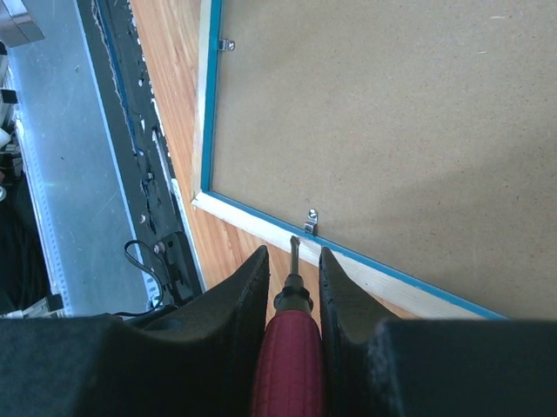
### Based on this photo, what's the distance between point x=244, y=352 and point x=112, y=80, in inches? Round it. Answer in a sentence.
Going straight from point x=244, y=352 to point x=112, y=80 covers 18in.

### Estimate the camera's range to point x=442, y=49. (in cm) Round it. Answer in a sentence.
Relative to the camera, point x=442, y=49 sits at a depth of 17cm.

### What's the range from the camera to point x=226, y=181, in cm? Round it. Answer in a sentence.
In camera coordinates, point x=226, y=181 has a depth of 31cm.

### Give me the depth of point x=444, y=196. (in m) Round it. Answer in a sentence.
The distance between the lens and point x=444, y=196 is 0.18m.

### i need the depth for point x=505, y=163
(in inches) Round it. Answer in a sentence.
Looking through the camera, point x=505, y=163 is about 6in away.

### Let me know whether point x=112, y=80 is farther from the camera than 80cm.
no

